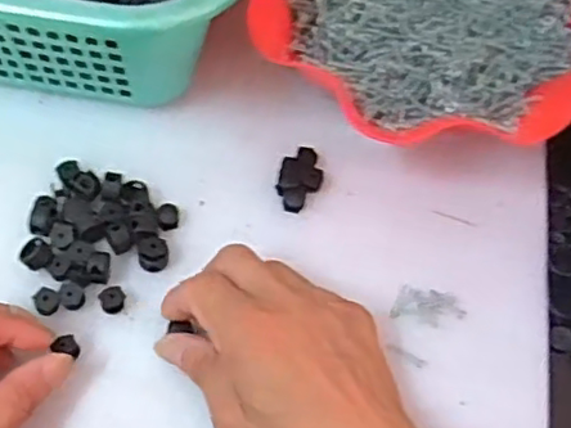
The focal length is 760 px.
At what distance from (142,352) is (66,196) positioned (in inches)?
4.03

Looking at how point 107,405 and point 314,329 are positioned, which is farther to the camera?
point 107,405

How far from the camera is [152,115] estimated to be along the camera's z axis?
0.468 metres

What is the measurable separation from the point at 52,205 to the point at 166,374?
0.116 metres

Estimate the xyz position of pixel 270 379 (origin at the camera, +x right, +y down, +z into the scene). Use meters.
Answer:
(-0.007, 0.071, 0.324)

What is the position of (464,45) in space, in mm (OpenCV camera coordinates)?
(99, -93, 457)

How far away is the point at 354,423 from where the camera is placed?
12.78 inches

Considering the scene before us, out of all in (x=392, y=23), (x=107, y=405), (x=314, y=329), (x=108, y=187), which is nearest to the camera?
(x=314, y=329)

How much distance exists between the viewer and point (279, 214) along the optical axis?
1.442 feet

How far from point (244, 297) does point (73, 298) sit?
0.104 metres

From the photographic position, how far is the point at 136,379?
0.383m

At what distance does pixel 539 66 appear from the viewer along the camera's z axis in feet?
1.511

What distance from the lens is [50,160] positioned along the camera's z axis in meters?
0.441

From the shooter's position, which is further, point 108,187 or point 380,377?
point 108,187

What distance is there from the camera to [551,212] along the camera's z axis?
18.12 inches

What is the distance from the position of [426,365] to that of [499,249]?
0.269 ft

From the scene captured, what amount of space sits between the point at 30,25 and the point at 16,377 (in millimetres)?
187

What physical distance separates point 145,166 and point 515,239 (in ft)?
0.695

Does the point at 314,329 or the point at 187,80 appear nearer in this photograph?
the point at 314,329

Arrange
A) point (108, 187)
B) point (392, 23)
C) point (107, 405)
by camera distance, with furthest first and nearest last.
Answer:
point (392, 23) → point (108, 187) → point (107, 405)

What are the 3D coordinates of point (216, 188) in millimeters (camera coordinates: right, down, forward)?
(-41, -14, 446)

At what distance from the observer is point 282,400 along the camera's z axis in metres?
0.323

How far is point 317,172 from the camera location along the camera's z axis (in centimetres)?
44.6
